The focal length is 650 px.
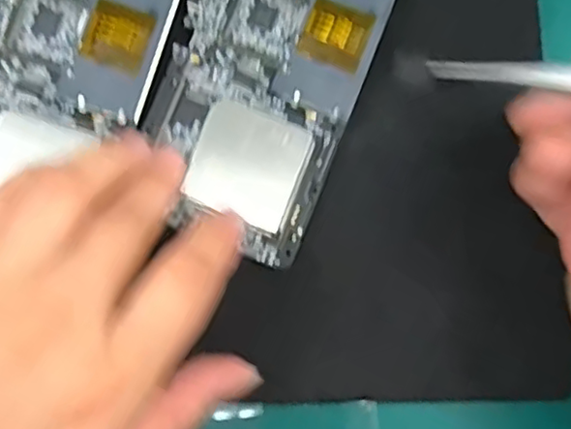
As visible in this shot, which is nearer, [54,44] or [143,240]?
[143,240]

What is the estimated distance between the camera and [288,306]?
9.73 inches

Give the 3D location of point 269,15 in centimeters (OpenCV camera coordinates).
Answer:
(-0.7, -7.9, 25.6)

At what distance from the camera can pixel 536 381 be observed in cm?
24.9

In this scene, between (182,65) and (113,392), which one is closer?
(113,392)

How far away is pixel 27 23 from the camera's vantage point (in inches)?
9.84

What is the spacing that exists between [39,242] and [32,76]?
0.301 ft

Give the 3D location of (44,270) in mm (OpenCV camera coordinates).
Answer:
(-69, 16, 183)

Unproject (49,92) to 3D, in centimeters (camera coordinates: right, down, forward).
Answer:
(-9.2, -4.7, 24.8)

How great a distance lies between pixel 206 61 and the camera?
254 millimetres

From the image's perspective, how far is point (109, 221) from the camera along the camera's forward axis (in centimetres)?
19.9

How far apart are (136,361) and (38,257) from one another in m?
0.04

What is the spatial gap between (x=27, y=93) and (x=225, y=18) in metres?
0.08

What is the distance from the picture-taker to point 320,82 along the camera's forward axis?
25.1 centimetres

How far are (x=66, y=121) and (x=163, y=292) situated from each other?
0.10m

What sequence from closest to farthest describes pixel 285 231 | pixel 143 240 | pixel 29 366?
pixel 29 366
pixel 143 240
pixel 285 231

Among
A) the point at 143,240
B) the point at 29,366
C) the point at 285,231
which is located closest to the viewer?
the point at 29,366

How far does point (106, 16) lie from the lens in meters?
0.25

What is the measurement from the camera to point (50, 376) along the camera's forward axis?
0.550 ft

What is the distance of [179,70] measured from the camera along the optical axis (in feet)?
0.83

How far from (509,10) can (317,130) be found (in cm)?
9.6

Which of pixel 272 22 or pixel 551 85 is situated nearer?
pixel 551 85
